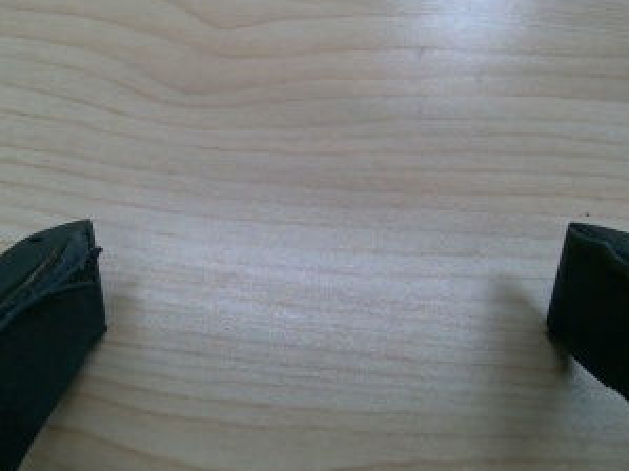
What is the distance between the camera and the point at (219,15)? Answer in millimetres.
Approximately 130 mm.
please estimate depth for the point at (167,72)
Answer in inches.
4.7 in from the camera.
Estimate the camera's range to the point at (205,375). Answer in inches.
3.6 in, roughly.
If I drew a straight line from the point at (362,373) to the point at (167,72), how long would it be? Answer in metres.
It comes to 0.092 m.
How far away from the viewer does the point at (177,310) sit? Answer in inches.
The depth is 3.8 in.
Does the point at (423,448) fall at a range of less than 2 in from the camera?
no
